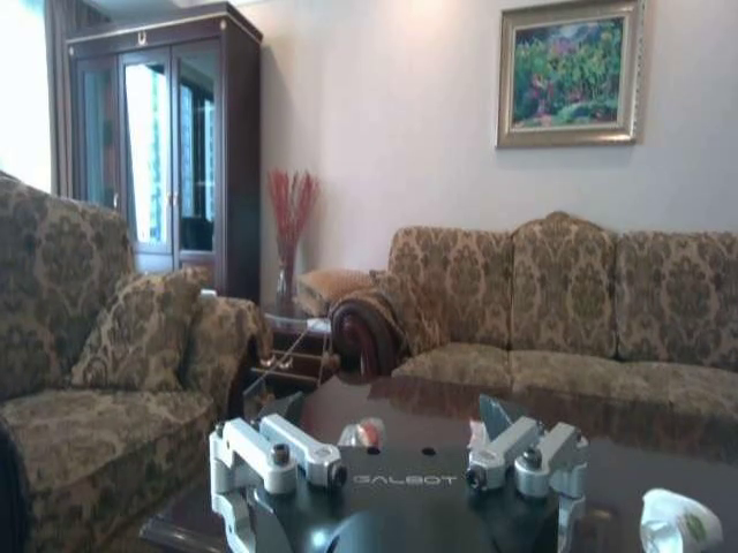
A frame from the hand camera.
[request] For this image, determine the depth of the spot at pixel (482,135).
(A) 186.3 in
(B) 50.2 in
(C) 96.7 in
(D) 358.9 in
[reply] (C) 96.7 in
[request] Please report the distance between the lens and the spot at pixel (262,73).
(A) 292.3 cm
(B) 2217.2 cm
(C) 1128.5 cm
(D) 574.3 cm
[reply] (A) 292.3 cm
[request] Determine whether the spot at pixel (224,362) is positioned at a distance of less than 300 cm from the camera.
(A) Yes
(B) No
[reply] (A) Yes
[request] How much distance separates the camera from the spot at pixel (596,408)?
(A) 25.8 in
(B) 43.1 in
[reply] (B) 43.1 in
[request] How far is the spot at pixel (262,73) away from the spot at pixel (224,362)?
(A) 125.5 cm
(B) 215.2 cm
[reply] (B) 215.2 cm
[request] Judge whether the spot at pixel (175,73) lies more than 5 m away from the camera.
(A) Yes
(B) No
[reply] (B) No
